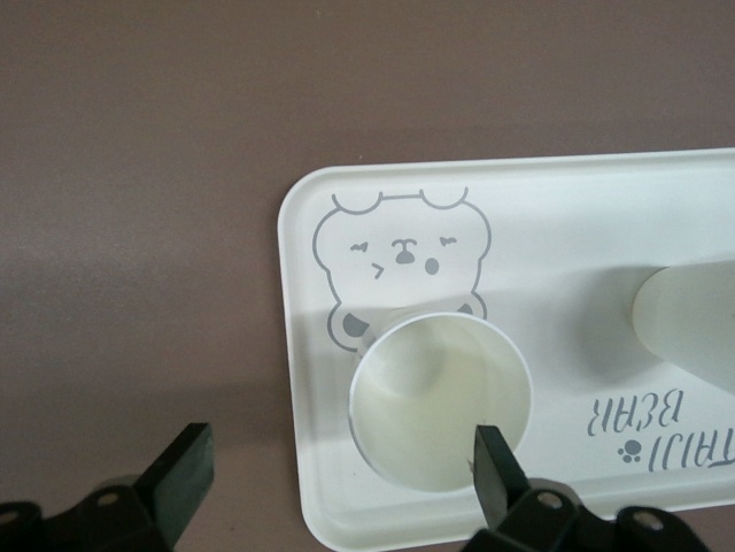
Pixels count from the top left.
How far is pixel x=131, y=465 from me, looking through this camera (inches)? Write numbers in words.
Answer: Ten inches
What is the distance between the camera and pixel x=589, y=293 (inches)? Write numbers in words.
Answer: Eleven inches
Pixel x=572, y=388 to pixel x=131, y=465, how far (inches)? Write numbers in words.
Answer: Ten inches
